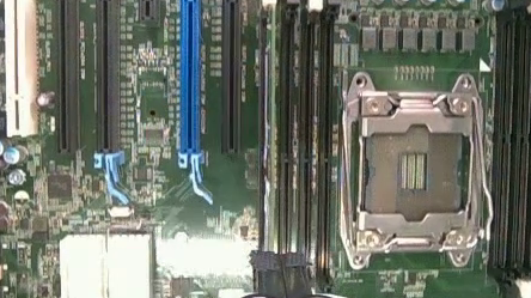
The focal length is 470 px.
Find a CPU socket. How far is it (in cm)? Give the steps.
Location: (413, 177)
Edges: (415, 92), (415, 250)
Apparent size = 250 − 92 = 158 px
Actual size ≈ 8.4 cm
Depth = focal length × actual size / apparent size = 470 × 8.4 / 158 = 25.0 cm
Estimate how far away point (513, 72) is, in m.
0.251
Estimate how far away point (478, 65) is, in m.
0.252
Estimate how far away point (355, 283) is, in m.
0.254
